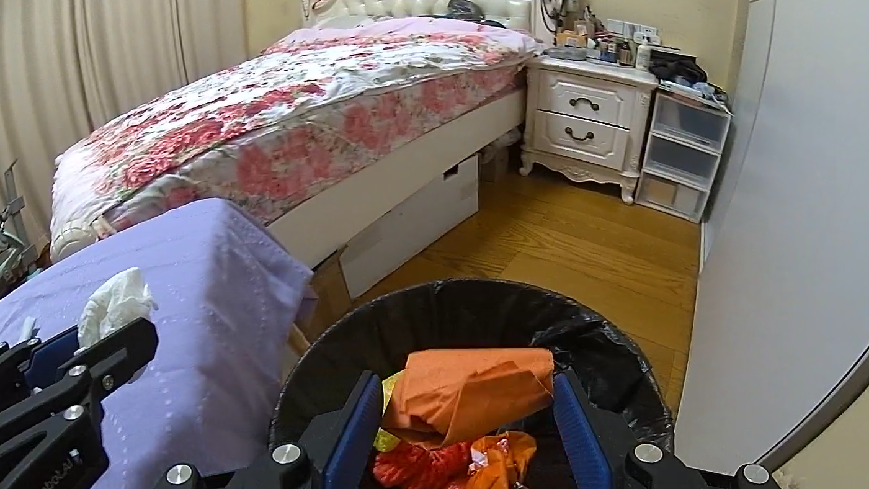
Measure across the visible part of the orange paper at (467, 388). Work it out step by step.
Actual span ≈ 2.8 cm
Edges: (467, 349), (468, 441)
Span in pixels = √((468 − 467)² + (441 − 349)²) = 92 px
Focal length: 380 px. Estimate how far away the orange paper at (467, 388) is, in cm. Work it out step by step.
Distance from the camera = focal length × actual span / span in pixels = 380 × 2.8 / 92 = 11.6 cm
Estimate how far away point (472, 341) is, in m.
0.351
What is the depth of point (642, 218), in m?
1.462
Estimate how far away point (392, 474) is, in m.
0.269
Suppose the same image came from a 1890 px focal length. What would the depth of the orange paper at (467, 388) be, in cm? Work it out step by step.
Distance from the camera = focal length × actual span / span in pixels = 1890 × 2.8 / 92 = 57.5 cm
